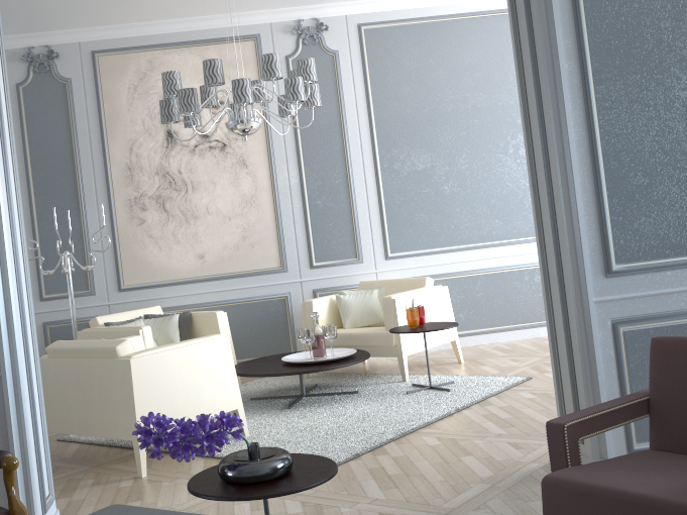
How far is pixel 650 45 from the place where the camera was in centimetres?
338

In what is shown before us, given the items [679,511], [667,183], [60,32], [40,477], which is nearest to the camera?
[679,511]

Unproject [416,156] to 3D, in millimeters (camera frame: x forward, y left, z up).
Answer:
(6984, -562, 790)

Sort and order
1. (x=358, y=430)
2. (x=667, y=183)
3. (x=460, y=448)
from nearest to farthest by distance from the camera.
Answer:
(x=667, y=183), (x=460, y=448), (x=358, y=430)

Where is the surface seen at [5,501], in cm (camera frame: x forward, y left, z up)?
(309, 118, -85)

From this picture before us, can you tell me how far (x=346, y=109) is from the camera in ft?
22.6

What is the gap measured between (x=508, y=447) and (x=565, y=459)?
1.63 metres

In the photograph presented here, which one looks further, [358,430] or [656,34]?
[358,430]

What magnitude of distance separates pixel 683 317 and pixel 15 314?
7.97 feet

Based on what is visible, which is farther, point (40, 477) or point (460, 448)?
point (460, 448)

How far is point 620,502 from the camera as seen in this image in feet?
6.99

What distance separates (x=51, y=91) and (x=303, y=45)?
1948 millimetres

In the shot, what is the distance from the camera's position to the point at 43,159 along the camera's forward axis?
6592mm

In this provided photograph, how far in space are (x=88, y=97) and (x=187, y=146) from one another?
2.74ft

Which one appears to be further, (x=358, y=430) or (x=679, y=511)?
(x=358, y=430)

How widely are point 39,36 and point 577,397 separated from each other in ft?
16.2

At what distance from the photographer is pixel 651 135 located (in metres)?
3.39

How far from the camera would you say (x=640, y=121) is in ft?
11.1

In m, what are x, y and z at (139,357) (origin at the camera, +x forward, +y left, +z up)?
(4.17, 0.96, -0.47)

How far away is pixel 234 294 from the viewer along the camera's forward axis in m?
6.81

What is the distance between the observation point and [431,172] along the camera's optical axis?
7.00 meters

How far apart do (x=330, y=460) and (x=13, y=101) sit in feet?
16.5

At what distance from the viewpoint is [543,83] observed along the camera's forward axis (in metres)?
3.38
